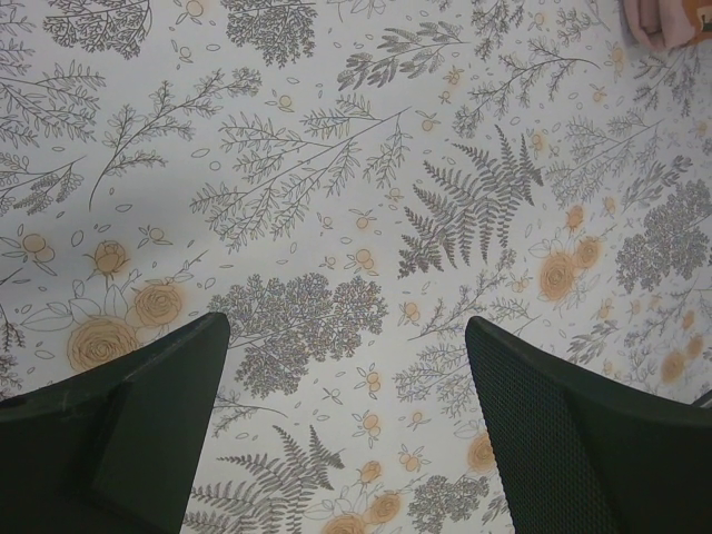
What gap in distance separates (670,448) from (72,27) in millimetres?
303

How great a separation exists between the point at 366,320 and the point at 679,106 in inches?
14.97

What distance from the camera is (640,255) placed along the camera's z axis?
43.3cm

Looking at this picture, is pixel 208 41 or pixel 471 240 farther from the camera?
pixel 471 240

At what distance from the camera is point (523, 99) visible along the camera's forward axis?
35.1 cm

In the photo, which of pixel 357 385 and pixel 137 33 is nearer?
pixel 137 33

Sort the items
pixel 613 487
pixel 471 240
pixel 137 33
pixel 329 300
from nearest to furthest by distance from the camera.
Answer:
pixel 613 487 < pixel 137 33 < pixel 329 300 < pixel 471 240

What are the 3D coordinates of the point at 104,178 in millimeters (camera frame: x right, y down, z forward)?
(-140, -53, 250)

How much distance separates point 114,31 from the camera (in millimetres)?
240

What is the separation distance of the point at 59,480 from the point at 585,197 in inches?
16.93

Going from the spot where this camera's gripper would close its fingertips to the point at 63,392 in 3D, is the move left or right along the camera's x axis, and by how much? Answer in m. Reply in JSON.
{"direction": "left", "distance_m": 0.052}

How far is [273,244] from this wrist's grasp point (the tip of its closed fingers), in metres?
0.155

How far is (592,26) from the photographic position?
0.366 meters

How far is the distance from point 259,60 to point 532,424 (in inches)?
10.23

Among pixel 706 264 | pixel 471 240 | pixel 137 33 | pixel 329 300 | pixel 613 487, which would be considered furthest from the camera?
pixel 706 264

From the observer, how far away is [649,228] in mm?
432

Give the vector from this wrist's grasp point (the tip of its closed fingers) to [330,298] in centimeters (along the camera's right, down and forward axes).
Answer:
(-1.0, 0.2, 16.5)

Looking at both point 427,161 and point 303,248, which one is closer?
point 303,248

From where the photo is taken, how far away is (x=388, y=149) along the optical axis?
313 millimetres

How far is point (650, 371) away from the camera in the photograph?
0.469 metres

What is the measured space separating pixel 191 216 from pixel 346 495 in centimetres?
24.5

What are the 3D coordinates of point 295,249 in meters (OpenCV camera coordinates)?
(-0.035, -0.015, 0.299)

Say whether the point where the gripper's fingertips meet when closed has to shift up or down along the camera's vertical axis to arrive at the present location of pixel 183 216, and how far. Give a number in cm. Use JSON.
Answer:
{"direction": "up", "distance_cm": 5.2}

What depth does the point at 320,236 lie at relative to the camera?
304 millimetres

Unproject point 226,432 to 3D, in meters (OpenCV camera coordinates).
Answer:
(-0.084, 0.111, 0.300)

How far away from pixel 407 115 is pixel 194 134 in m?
0.149

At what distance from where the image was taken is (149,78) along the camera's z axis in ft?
0.821
